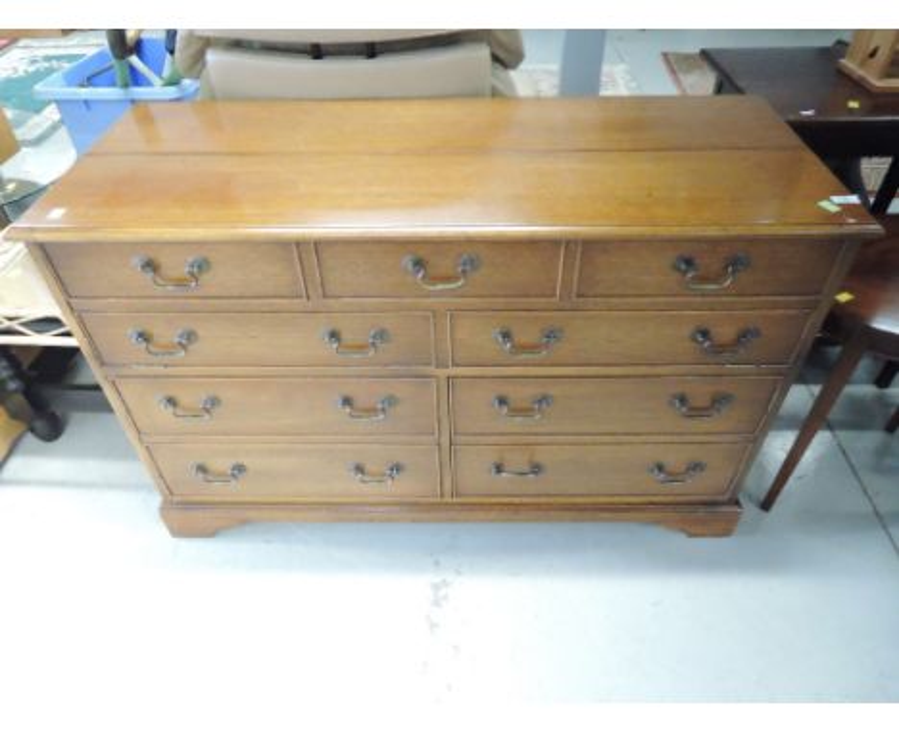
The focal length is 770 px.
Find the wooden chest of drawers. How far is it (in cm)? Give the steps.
Location: (444, 306)
Edges: (60, 298), (828, 298)
Size in the image = 828 - 60 = 768 px
True size ≈ 130.8 cm
Distance = focal length × true size / size in the image = 770 × 130.8 / 768 = 131.1 cm
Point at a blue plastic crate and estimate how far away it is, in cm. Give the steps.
Location: (102, 95)
Edges: (39, 98), (194, 79)
Size in the image = √((194 - 39)² + (98 - 79)²) = 156 px
True size ≈ 35.3 cm
Distance = focal length × true size / size in the image = 770 × 35.3 / 156 = 174.2 cm
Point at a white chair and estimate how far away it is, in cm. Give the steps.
Location: (352, 64)
Edges: (179, 64), (517, 64)
Size in the image = 517 - 179 = 338 px
True size ≈ 65.6 cm
Distance = focal length × true size / size in the image = 770 × 65.6 / 338 = 149.4 cm
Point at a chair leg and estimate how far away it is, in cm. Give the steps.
Location: (819, 414)
Edges: (765, 510), (863, 331)
Size in the image = √((863 - 765)² + (510 - 331)²) = 204 px
True size ≈ 39.7 cm
Distance = focal length × true size / size in the image = 770 × 39.7 / 204 = 149.8 cm
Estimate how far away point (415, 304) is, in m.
1.264
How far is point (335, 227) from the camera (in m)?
1.167
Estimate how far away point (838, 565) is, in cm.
162.3
